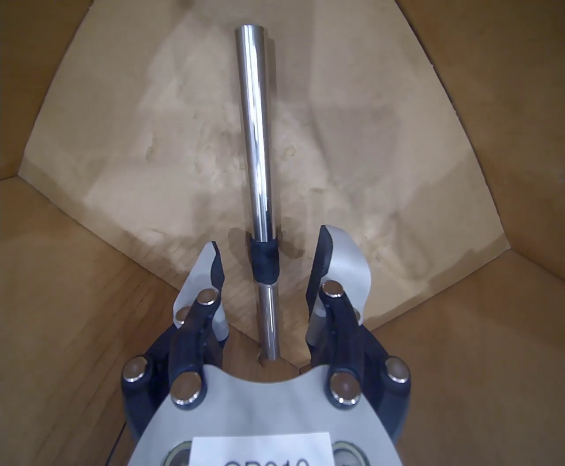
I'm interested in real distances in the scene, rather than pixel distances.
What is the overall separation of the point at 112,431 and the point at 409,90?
9.08 inches

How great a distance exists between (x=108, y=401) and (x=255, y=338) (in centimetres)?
12.5

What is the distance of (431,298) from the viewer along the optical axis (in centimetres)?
18.3

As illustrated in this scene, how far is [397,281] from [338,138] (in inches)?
4.91

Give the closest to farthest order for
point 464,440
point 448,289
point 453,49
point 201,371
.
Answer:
point 201,371, point 453,49, point 464,440, point 448,289

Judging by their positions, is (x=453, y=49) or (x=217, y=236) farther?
(x=217, y=236)

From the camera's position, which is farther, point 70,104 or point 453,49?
point 70,104

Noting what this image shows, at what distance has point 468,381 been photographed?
127mm

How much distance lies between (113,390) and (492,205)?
25.9 cm

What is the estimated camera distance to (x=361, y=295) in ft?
0.304

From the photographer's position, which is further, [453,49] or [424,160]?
[424,160]

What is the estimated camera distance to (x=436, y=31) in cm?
8.4

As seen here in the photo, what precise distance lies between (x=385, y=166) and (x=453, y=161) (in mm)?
44

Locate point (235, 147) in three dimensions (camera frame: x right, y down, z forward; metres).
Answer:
(-0.025, -0.050, 0.126)

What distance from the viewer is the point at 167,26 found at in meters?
0.096

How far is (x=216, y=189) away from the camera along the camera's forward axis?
0.451 ft

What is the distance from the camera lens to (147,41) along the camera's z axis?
0.325ft

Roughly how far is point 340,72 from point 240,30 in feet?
0.175

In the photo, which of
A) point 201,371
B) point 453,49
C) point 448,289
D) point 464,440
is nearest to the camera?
point 201,371

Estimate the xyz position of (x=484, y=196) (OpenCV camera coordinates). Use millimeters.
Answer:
(142, -25, 137)

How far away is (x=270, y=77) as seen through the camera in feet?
0.356

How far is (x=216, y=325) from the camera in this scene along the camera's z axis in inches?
3.25

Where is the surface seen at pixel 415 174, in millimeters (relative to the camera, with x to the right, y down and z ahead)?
(88, -37, 133)
